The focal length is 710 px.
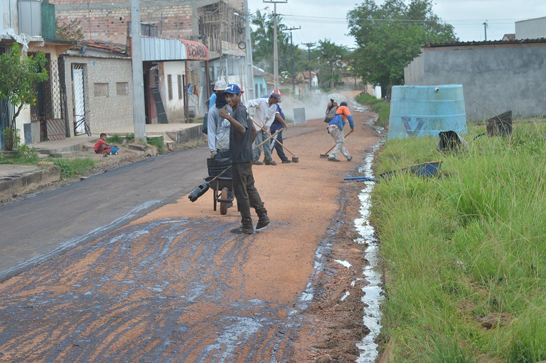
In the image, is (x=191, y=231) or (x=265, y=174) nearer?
(x=191, y=231)

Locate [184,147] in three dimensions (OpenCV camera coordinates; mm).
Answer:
(-3062, -1180, 24526)

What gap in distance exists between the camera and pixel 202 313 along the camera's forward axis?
568 cm

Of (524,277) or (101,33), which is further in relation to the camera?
(101,33)

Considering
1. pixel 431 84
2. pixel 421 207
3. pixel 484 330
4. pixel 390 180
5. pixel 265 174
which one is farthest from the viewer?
pixel 431 84

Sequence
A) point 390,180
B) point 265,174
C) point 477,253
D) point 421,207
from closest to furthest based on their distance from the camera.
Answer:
point 477,253
point 421,207
point 390,180
point 265,174

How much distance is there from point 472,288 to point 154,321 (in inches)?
95.2

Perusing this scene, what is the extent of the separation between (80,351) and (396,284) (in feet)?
8.70

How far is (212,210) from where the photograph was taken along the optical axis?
33.6ft

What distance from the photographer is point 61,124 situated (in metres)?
22.4

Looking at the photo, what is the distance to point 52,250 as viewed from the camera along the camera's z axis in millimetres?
7809

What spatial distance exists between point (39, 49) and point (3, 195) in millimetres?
9735

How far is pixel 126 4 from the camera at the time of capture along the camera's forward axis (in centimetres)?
4104

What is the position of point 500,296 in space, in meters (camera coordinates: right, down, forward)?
(1.62, 0.82, 5.09)

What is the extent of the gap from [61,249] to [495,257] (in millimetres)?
4594

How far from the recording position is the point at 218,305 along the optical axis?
5.92 m

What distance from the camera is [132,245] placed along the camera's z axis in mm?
7949

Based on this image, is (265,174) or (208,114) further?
(265,174)

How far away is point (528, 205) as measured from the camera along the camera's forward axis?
23.3 ft

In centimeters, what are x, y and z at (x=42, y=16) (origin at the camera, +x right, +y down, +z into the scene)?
(-655, -468, 2024)

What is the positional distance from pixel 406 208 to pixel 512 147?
3.55 meters

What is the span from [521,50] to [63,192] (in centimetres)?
1876

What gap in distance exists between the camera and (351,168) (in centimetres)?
1626
